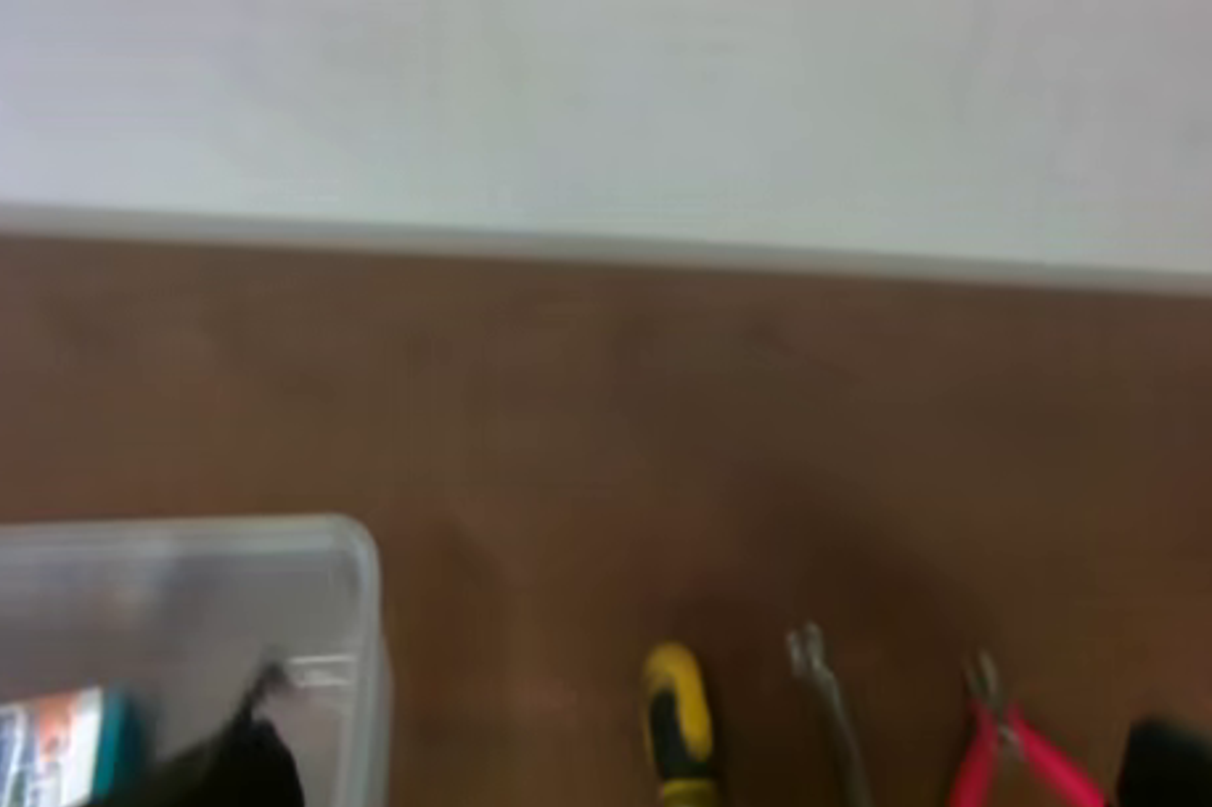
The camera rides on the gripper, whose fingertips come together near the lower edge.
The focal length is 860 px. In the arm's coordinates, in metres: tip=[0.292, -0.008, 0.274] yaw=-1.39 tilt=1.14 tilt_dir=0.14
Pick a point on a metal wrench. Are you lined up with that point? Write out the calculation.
Metal wrench: at (816, 673)
Where the gripper would land if it went straight down: below the picture
Offset right in the picture: about 0.077 m
Offset up in the picture: about 0.161 m
Picture right, in the arm's axes = (cos(yaw), sin(yaw)) = (cos(-1.39), sin(-1.39)) = (0.180, -0.984)
Picture up, in the arm's axes = (-sin(yaw), cos(yaw)) = (0.984, 0.180)
Move = offset right * picture right + offset up * picture up = 0.077 * (0.180, -0.984) + 0.161 * (0.984, 0.180) = (0.172, -0.047) m
New position = tip + move = (0.292, -0.008) + (0.172, -0.047) = (0.464, -0.055) m
Length of the move = sqrt(0.172^2 + (-0.047)^2) = 0.178 m
Lined up (within 0.02 m)? 0.178 >= 0.02, so no
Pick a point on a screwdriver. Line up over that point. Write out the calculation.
Screwdriver: at (673, 718)
Where the gripper would land if it went straight down: below the picture
Offset right in the picture: about 0.008 m
Offset up in the picture: about 0.124 m
Picture right, in the arm's axes = (cos(yaw), sin(yaw)) = (cos(-1.39), sin(-1.39)) = (0.180, -0.984)
Picture up, in the arm's axes = (-sin(yaw), cos(yaw)) = (0.984, 0.180)
Move = offset right * picture right + offset up * picture up = 0.008 * (0.180, -0.984) + 0.124 * (0.984, 0.180) = (0.123, 0.014) m
New position = tip + move = (0.292, -0.008) + (0.123, 0.014) = (0.415, 0.006) m
Length of the move = sqrt(0.123^2 + 0.014^2) = 0.124 m
Lined up before the move (within 0.02 m)? 0.124 >= 0.02, so no
